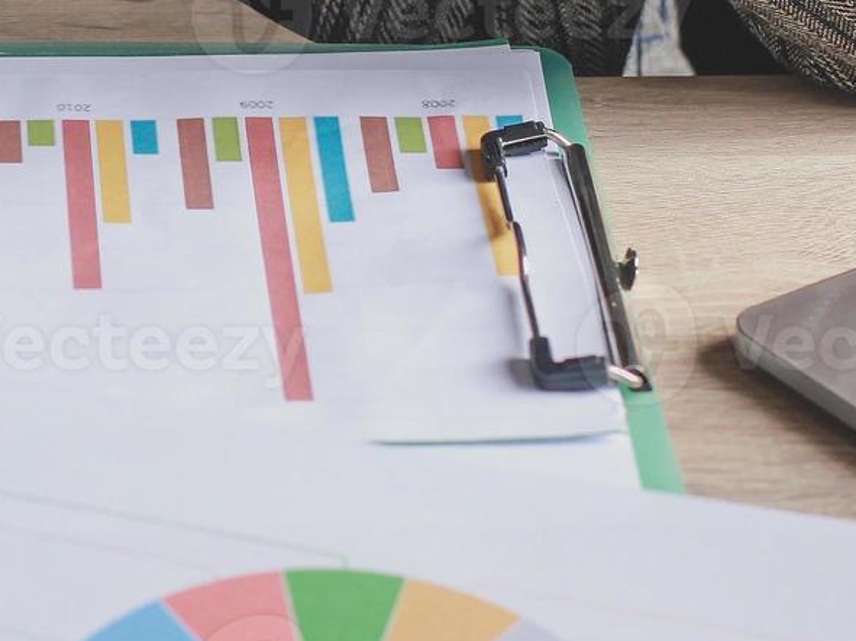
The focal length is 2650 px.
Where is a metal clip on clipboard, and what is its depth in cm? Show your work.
Position in the image: (604, 266)
Opposite edges: (525, 125), (606, 387)
Span in the image = √((606 − 525)² + (387 − 125)²) = 274 px
Actual span ≈ 7.7 cm
Distance = focal length × actual span ÷ span in the image = 2650 × 7.7 ÷ 274 = 74.5 cm
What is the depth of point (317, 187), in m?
0.79
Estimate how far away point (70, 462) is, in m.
0.68
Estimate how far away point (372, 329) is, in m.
0.74
